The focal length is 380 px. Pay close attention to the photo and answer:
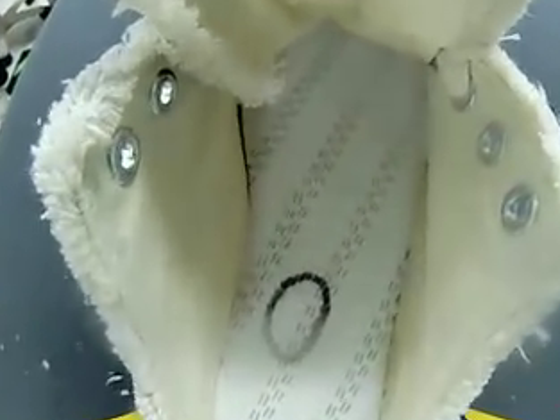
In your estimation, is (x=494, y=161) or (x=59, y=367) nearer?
(x=494, y=161)

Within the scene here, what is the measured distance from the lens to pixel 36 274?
5.89 inches

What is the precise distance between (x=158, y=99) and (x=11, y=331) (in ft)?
0.483

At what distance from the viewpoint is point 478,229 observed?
7.9 cm

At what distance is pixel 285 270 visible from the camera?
145 millimetres

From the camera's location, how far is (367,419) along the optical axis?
0.126m

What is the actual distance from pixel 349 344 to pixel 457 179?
0.252 feet

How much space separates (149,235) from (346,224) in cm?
9.1

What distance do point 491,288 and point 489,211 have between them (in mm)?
18

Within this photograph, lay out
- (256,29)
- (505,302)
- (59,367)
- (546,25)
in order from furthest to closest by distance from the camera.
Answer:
(546,25) > (59,367) > (256,29) > (505,302)

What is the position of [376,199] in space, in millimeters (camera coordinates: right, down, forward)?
(40, -5, 152)

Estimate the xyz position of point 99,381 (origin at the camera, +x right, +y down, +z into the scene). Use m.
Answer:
(-0.079, 0.069, 0.136)

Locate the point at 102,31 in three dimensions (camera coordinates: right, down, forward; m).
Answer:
(-0.104, -0.110, 0.189)

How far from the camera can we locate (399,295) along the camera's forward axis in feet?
0.457

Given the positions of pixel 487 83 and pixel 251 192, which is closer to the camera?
pixel 487 83

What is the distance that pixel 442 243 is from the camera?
0.308ft

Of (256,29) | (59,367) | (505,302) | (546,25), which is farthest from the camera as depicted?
(546,25)

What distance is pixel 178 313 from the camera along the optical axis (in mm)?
93

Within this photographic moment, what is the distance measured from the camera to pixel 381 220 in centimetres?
14.9

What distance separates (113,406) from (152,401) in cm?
8.0

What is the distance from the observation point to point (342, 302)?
0.140 m

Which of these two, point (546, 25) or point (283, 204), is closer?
point (283, 204)

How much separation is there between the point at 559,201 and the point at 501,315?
25mm
